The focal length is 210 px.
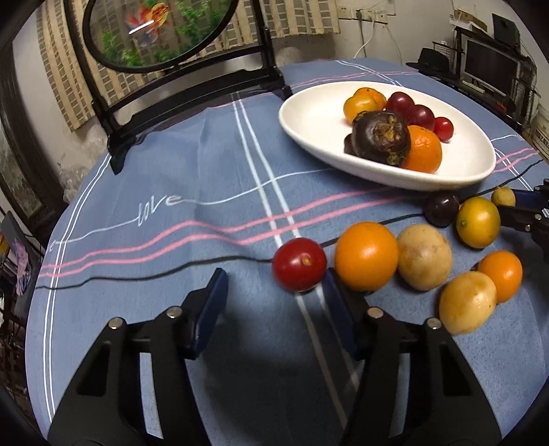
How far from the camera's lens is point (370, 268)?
0.09m

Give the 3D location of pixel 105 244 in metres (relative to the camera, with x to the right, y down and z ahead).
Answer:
(-0.180, 0.028, 0.171)

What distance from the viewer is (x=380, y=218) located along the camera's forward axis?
0.454ft

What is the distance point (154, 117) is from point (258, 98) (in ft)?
0.68

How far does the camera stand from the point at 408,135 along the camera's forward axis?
11.9 cm

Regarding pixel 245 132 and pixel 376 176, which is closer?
pixel 376 176

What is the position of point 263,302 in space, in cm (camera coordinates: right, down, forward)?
(-0.7, 4.9, 11.6)

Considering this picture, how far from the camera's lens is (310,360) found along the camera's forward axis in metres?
0.09

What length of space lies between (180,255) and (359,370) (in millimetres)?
137

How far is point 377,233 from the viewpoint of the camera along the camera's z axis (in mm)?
95

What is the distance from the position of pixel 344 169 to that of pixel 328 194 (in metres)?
0.02

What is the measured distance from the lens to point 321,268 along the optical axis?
0.346ft

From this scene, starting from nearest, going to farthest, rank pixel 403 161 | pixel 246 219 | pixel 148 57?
pixel 403 161 < pixel 246 219 < pixel 148 57

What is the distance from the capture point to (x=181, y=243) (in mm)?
145

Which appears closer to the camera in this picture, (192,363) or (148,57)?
(192,363)

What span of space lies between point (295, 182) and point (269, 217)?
1.56 inches

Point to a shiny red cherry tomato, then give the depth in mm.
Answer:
(299, 264), 102 mm

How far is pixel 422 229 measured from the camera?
3.95 inches
